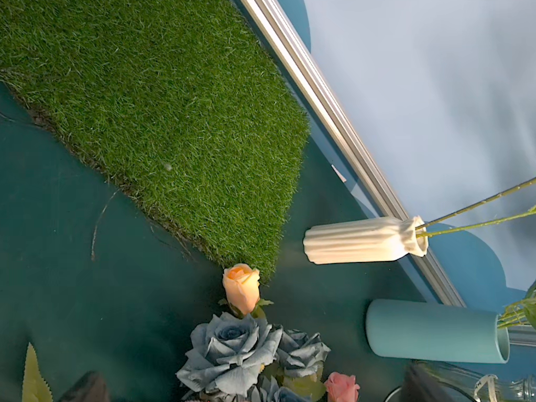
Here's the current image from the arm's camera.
Is the white ribbed vase left or right of the robot hand?
Answer:
right
What is the depth gap between the gripper fingertips and the white ribbed vase, along the approach direction only (millimeters)? Leave out the unit.
Answer:
325
